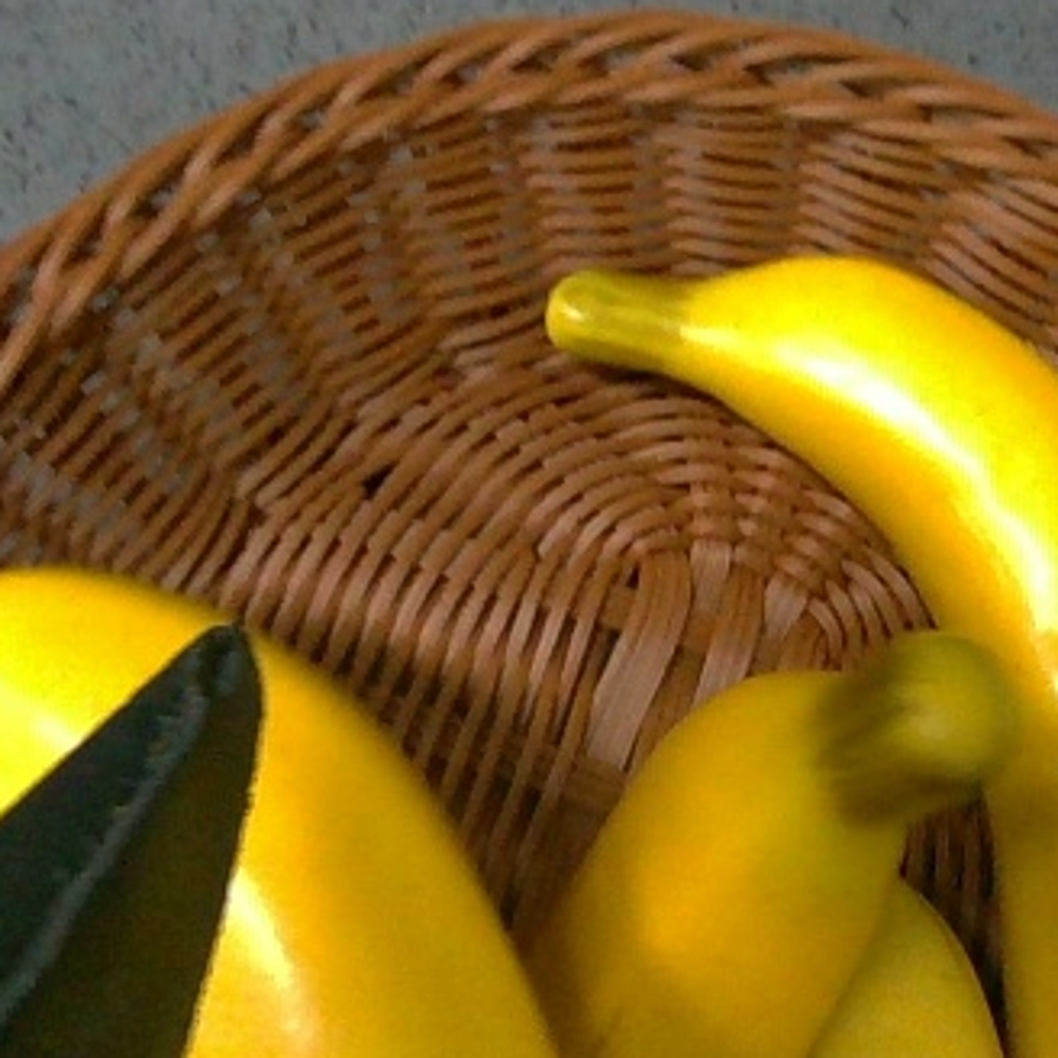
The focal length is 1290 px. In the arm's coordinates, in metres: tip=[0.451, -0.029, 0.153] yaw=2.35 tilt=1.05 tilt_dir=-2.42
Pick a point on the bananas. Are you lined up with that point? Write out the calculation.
Bananas: pixel (959, 462)
Spot straight below the gripper: (518, 875)
Offset right in the image ~ 0.065 m
Offset up in the image ~ 0.059 m
Image right, in the arm's axes = (cos(yaw), sin(yaw)) = (cos(2.35), sin(2.35)) = (-0.703, 0.711)
Image up, in the arm's axes = (-sin(yaw), cos(yaw)) = (-0.711, -0.703)
Move = offset right * image right + offset up * image up = 0.065 * (-0.703, 0.711) + 0.059 * (-0.711, -0.703) = (-0.088, 0.005) m
Goal = tip + move = (0.451, -0.029) + (-0.088, 0.005) = (0.363, -0.024) m
Length of the move = sqrt((-0.088)**2 + 0.005**2) = 0.088 m
Lined up (within 0.02 m)? 0.088 >= 0.02, so no
